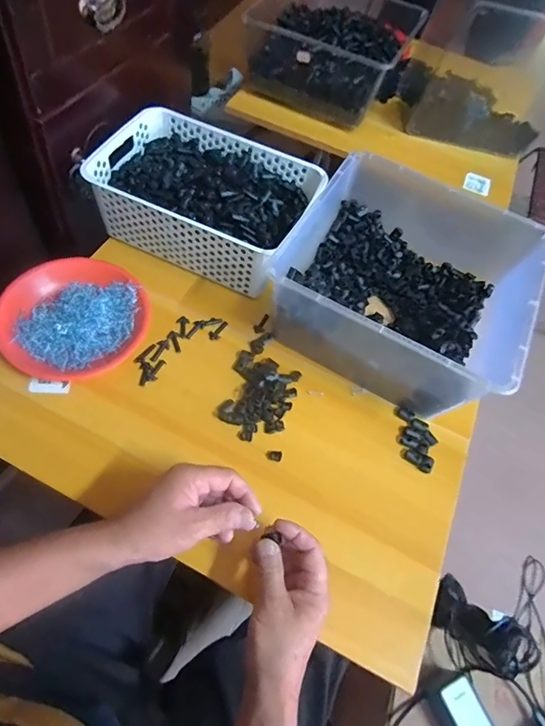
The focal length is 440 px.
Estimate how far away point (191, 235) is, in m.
0.608
